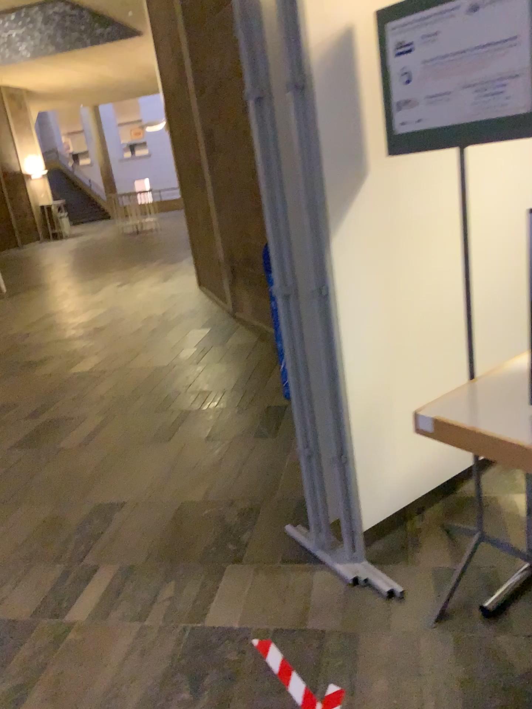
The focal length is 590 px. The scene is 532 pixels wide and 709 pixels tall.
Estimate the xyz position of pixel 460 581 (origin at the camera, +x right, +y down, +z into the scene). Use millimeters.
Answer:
(657, 791, 1974)

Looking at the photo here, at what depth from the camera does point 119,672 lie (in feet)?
6.08

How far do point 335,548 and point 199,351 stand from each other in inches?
108

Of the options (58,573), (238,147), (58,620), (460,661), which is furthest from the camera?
(238,147)

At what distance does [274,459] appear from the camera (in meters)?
2.98

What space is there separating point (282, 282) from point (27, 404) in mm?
3075

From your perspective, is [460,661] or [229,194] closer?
[460,661]

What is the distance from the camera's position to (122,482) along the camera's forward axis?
2986 millimetres

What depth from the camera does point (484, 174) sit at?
2209mm

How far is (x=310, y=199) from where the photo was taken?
1.79 m

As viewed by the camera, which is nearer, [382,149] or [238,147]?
[382,149]

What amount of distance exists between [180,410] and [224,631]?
198 cm

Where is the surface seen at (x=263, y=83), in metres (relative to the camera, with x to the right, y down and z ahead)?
(0.00, -0.80, 1.77)

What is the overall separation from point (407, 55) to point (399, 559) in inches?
65.5

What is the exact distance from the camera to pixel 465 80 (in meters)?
1.54

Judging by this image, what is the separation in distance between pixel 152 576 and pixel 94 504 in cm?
71

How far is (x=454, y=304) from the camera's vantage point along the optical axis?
217cm

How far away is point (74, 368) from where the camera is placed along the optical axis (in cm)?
497

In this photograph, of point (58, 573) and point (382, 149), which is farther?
point (58, 573)

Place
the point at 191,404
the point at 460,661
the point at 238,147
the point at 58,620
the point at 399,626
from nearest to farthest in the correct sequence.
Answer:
the point at 460,661, the point at 399,626, the point at 58,620, the point at 191,404, the point at 238,147

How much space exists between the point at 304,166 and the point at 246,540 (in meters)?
1.47

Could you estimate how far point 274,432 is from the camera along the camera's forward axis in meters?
3.30

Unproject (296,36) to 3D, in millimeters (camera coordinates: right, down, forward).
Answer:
(89, -875, 1650)
